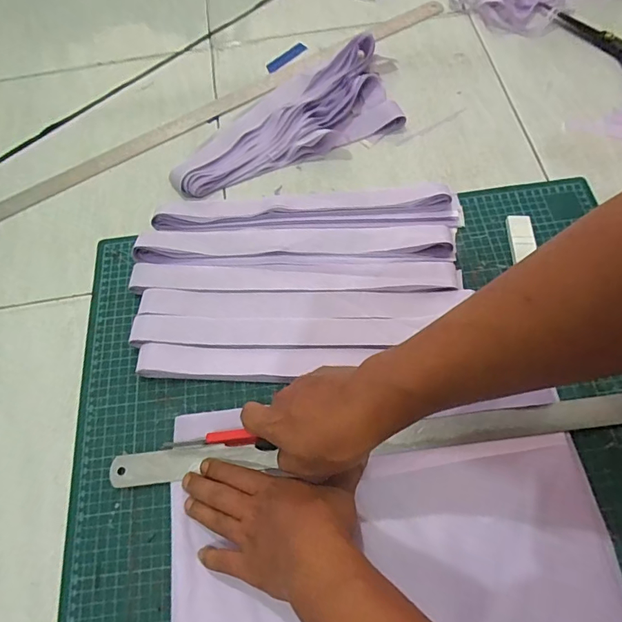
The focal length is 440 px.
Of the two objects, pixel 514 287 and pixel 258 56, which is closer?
pixel 514 287

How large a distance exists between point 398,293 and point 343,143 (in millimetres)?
228

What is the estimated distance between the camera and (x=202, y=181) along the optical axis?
0.543m

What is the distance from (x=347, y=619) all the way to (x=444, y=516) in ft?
0.570

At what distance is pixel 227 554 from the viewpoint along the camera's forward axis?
0.349 metres

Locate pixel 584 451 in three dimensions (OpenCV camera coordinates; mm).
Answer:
(254, 130, 406)

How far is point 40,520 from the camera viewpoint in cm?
40.7

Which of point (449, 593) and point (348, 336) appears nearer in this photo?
point (449, 593)

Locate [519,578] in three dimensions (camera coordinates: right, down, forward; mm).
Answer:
(169, 217, 355)

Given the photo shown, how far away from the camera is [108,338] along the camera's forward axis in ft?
1.555

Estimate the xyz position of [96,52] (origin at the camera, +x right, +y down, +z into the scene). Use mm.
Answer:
(-324, -391, 662)

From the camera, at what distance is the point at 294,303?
0.469 m

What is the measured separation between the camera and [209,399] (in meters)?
0.444

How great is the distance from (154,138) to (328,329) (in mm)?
382

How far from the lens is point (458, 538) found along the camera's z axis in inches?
14.64

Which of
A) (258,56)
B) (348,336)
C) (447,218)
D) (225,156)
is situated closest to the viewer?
(348,336)

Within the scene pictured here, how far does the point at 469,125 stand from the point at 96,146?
50.8cm

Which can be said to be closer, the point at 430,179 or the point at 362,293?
the point at 362,293

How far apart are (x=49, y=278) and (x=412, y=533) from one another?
476mm

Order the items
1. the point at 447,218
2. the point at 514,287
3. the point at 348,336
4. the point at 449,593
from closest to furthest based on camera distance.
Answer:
the point at 514,287 → the point at 449,593 → the point at 348,336 → the point at 447,218

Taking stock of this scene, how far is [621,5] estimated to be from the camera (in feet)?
2.185

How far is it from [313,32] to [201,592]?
0.732 metres

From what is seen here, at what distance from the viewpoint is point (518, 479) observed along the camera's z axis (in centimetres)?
38.8
